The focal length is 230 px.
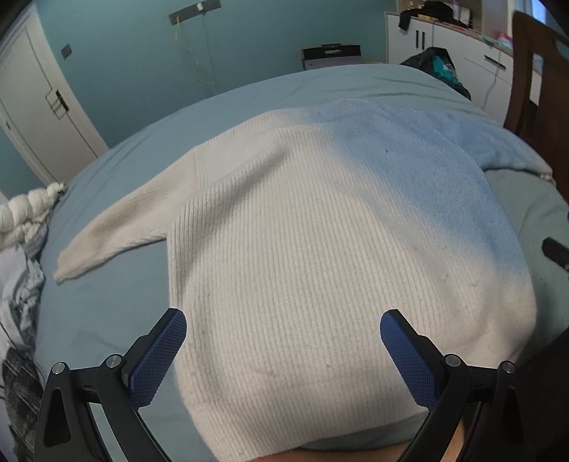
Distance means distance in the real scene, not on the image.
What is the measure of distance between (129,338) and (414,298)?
0.42 m

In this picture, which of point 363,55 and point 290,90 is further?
point 363,55

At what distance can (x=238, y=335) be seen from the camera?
0.26m

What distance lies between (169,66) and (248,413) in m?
1.86

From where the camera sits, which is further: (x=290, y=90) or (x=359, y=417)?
(x=290, y=90)

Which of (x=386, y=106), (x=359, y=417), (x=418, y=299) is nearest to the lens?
(x=359, y=417)

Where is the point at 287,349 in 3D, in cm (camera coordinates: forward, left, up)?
(23.9, -0.4, -13.3)

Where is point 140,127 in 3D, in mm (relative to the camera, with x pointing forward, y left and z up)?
(1479, 1147, 848)

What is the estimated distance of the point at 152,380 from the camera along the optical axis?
66mm

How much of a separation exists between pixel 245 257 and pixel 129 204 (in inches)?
12.31

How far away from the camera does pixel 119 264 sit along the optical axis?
37.5 cm

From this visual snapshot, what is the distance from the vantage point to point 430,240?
0.903 ft

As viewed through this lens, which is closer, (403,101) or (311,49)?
(403,101)

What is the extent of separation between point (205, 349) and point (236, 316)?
58 mm

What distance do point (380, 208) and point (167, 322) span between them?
0.31 metres

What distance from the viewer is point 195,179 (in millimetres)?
429

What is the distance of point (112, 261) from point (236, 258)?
0.978ft

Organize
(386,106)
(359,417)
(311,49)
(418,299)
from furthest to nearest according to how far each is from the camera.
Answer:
(311,49), (386,106), (418,299), (359,417)

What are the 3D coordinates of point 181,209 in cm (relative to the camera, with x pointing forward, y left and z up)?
(33.8, 15.9, 3.4)

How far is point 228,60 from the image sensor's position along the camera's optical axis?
4.210 feet

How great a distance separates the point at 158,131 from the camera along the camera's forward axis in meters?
0.65

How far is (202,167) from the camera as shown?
1.470 ft

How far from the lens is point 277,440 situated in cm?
17.8
